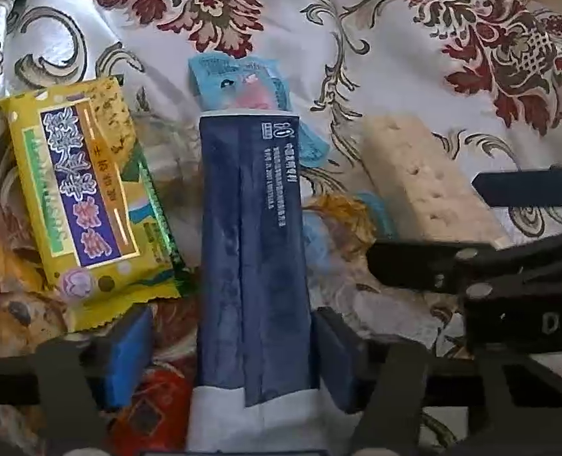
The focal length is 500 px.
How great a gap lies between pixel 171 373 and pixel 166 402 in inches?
0.42

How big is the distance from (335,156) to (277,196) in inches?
4.44

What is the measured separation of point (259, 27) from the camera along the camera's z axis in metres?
0.312

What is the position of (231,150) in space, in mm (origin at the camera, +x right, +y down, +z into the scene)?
(-20, -32, 199)

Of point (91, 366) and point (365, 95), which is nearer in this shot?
point (91, 366)

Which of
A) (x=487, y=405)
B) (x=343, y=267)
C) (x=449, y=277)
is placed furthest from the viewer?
(x=343, y=267)

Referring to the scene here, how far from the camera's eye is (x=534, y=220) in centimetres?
27.4

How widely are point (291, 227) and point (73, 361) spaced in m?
0.107

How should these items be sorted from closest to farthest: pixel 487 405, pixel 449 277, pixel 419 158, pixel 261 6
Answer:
pixel 487 405, pixel 449 277, pixel 419 158, pixel 261 6

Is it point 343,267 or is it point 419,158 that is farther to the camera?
point 419,158

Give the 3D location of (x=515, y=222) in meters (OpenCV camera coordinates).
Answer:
(0.137, -0.001, 0.265)

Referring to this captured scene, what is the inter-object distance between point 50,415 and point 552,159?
336 mm

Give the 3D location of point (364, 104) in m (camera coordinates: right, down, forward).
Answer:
(0.059, -0.086, 0.335)

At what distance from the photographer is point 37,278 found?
163mm

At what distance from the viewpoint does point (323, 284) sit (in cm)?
19.0

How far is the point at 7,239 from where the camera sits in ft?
0.539

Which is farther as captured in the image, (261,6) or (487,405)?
(261,6)

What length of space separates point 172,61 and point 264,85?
5.8 cm

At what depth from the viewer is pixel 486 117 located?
307 millimetres

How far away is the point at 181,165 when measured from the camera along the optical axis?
222 millimetres

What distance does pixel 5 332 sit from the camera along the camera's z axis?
0.126 m

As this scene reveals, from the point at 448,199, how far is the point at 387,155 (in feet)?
0.150

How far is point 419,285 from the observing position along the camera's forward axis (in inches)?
6.49
